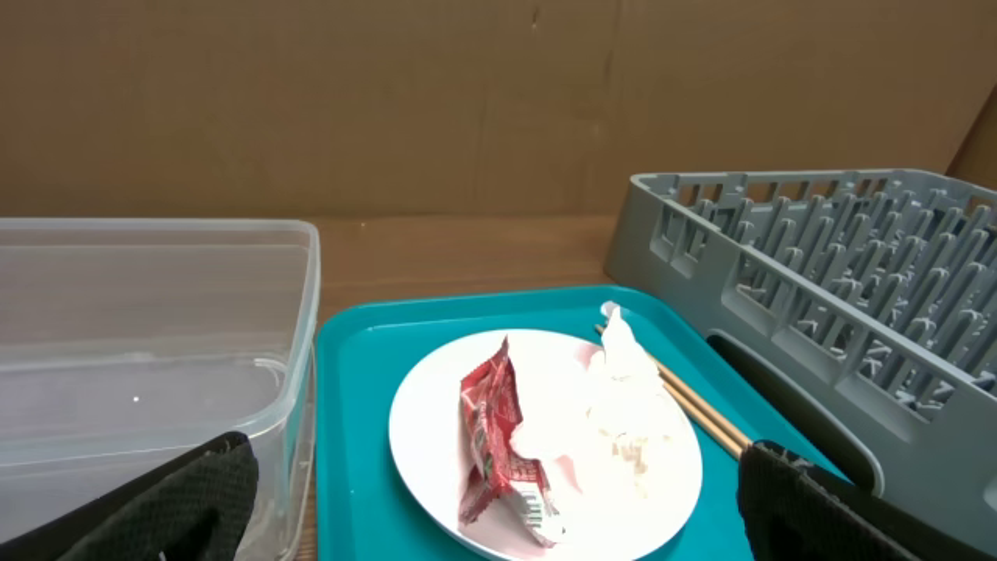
gap fingertips the plate at (430, 424): 229mm.
